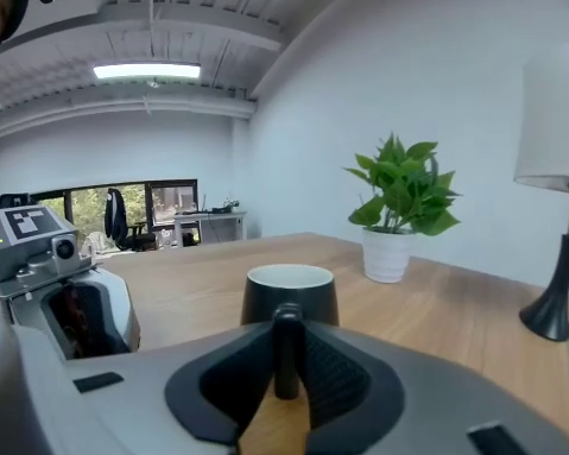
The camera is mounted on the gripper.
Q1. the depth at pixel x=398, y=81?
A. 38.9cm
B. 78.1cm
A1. B.

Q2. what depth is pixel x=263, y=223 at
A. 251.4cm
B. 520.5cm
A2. A.

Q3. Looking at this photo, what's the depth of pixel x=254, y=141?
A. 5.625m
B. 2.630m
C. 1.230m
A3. B.

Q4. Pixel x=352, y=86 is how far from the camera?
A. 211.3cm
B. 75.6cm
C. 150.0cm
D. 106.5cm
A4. D.

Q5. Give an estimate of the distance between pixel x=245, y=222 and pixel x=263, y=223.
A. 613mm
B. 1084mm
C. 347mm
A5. C.

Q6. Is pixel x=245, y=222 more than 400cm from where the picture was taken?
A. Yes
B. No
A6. B.

